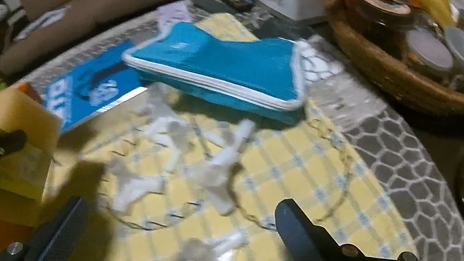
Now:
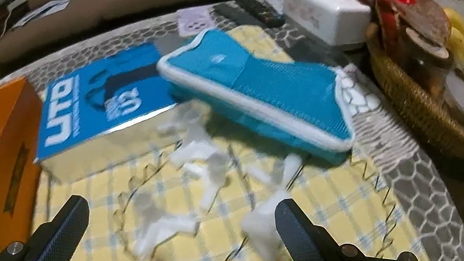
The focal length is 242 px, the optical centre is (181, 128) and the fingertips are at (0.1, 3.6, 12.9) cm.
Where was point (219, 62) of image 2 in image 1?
[179, 48]
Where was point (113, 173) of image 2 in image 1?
[101, 151]
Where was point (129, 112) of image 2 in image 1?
[108, 99]
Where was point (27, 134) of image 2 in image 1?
[31, 128]
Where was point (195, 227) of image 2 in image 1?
[162, 186]
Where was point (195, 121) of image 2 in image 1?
[160, 99]
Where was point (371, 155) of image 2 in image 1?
[330, 115]
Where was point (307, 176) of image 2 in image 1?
[261, 138]
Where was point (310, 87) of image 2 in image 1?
[265, 59]
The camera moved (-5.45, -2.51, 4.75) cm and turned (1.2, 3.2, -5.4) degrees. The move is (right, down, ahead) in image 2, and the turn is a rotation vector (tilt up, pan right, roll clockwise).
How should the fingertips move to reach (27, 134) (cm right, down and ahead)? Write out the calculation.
Match in image 1: (31, 128)
Lens distortion: too large to triangulate
Estimated depth ≈ 26.9 cm
Right of the camera ≈ -20.1 cm
Down from the camera ≈ 0.7 cm
Offset = (right, down, depth) − fingertips = (-20.1, 0.7, 26.9) − (0.1, 3.6, 12.9) = (-20.2, -2.9, 14.0) cm
Between the fingers? no
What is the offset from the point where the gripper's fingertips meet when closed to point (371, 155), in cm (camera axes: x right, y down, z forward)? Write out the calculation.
Match in image 1: (330, 115)
Lens distortion: too large to triangulate
Estimated depth ≈ 21.7 cm
Right of the camera ≈ 22.2 cm
Down from the camera ≈ 3.1 cm
Offset = (right, down, depth) − fingertips = (22.2, 3.1, 21.7) − (0.1, 3.6, 12.9) = (22.1, -0.5, 8.8) cm
Between the fingers? no
